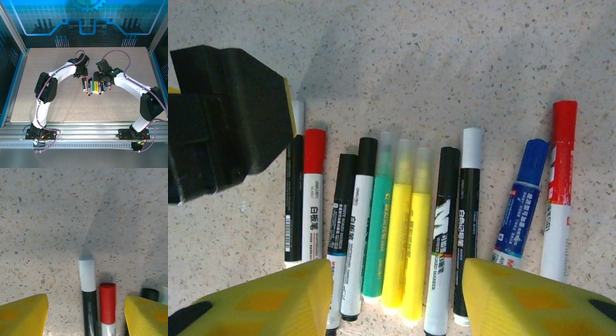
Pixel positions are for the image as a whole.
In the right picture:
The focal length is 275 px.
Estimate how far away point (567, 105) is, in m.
0.195
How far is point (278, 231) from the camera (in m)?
0.242
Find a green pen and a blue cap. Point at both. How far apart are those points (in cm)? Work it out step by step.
Green pen: pixel (378, 231), depth ≈ 21.3 cm
Blue cap: pixel (533, 162), depth ≈ 19.4 cm
Difference in the image plane ≈ 12.4 cm
Depth difference = 21.3 - 19.4 = 1.9 cm
Distance = sqrt(difference in the image plane^2 + depth difference^2) = sqrt(12.4^2 + 1.9^2) = 12.5 cm
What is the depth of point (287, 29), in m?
0.264
